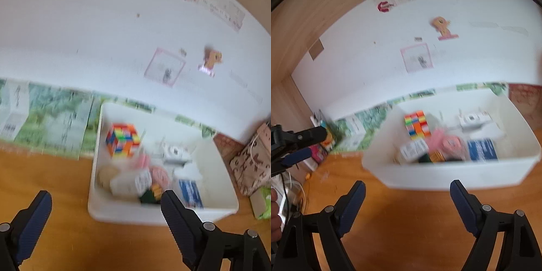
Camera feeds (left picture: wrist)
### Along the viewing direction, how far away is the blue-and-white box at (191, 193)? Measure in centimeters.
33.7 centimeters

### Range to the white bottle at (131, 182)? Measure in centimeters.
26.5 centimeters

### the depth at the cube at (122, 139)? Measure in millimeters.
344 millimeters

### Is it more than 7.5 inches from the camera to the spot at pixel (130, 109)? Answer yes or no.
Yes

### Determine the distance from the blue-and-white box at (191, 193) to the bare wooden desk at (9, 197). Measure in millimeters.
361 millimeters

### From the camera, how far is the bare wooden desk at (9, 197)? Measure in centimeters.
20.9 centimeters

